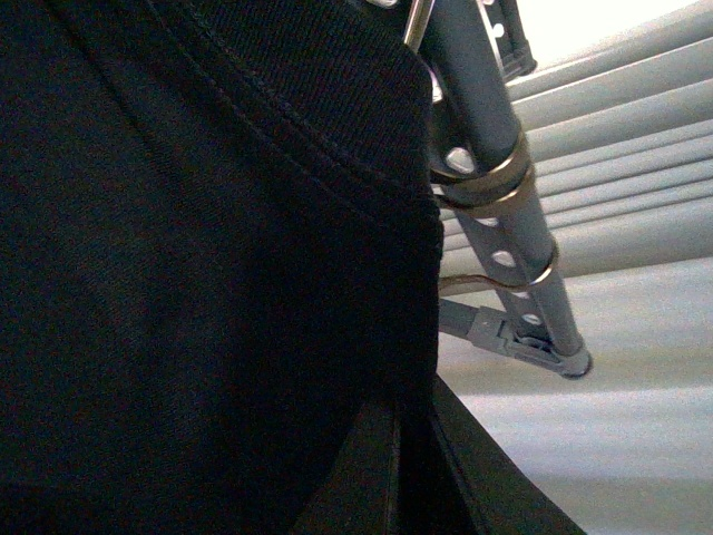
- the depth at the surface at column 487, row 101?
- 8.4 in
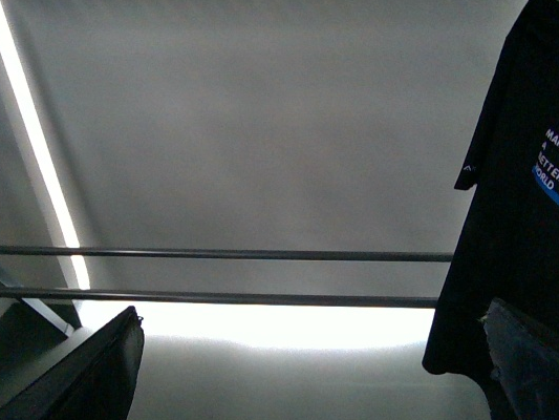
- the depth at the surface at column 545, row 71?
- 24.0 in
